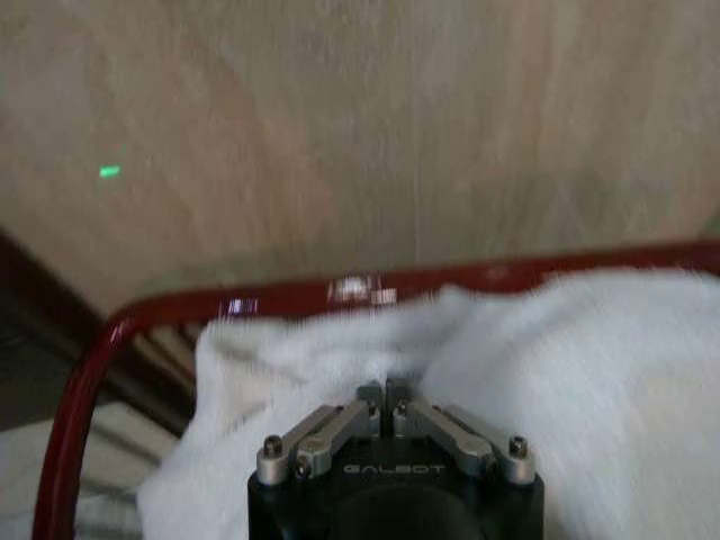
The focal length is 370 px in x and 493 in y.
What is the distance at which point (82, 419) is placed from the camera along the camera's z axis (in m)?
0.213

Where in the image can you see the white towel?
[585,371]

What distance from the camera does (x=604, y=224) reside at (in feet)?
0.855

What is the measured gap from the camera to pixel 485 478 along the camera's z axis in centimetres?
12.5

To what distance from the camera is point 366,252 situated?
0.266 m

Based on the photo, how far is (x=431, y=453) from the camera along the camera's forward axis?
14.2 centimetres

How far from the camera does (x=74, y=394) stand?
21.3cm

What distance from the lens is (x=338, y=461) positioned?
139mm

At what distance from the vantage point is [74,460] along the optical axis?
0.678 feet
